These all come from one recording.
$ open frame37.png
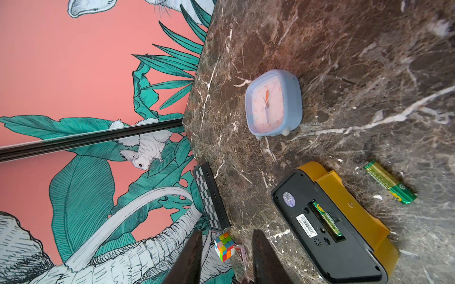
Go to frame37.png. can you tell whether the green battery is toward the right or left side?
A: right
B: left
A
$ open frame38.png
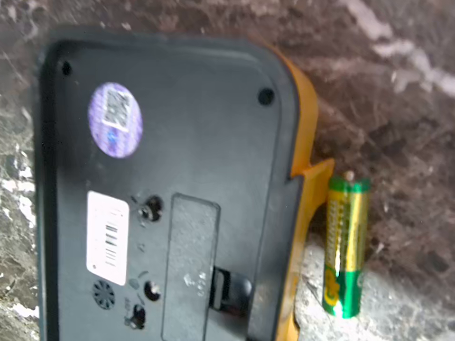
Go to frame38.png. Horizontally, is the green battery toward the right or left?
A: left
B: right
B
